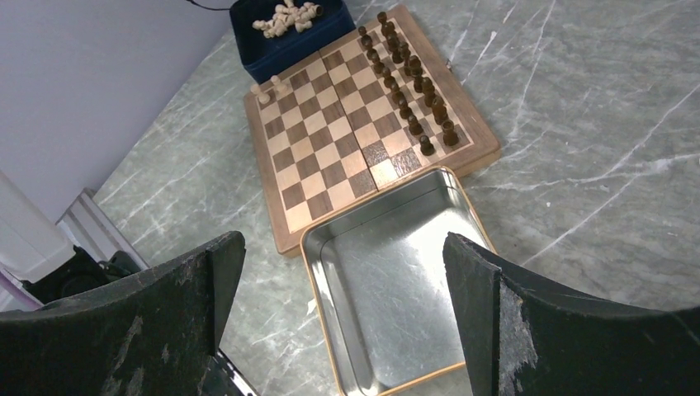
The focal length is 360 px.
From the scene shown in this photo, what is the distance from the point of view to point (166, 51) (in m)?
0.66

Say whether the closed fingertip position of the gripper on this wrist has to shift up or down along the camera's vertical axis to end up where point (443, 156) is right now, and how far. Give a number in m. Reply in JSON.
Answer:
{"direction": "up", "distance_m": 0.064}

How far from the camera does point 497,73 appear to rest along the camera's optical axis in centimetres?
45.4

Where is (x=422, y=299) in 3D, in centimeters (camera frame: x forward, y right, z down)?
(37.4, 6.9, 10.8)

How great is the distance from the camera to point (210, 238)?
51.6 cm

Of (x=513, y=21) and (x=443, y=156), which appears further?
(x=513, y=21)

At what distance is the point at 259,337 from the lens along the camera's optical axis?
0.43 metres

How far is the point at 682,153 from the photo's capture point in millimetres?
346

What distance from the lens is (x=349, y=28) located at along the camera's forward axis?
54.5 cm

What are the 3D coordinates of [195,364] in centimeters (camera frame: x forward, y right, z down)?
(10.6, -4.8, 5.0)

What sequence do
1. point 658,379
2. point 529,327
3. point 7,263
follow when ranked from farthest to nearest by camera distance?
point 7,263 > point 529,327 > point 658,379

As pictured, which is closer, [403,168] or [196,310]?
[196,310]

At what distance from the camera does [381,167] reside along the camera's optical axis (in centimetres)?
43.0

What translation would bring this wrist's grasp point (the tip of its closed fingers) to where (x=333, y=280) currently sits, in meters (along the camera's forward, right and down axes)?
(0.272, -0.022, 0.080)

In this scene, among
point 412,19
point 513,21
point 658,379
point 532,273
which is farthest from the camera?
point 412,19

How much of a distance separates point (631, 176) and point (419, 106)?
23.5 cm

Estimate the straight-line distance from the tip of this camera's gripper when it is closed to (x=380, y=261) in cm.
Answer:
26.6

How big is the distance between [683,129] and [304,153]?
41.6 centimetres

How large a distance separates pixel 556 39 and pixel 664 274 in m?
0.30

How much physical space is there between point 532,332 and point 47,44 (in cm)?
73.7

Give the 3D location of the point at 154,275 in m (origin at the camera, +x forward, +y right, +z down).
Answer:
(0.096, -0.054, 0.021)

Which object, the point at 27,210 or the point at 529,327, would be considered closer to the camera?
the point at 529,327

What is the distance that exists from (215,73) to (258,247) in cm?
38.1

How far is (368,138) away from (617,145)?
0.27 m

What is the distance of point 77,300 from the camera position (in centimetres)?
7.8

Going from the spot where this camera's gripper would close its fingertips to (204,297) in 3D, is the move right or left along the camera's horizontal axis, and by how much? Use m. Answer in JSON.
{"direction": "left", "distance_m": 0.042}

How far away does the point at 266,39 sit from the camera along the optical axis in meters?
0.65
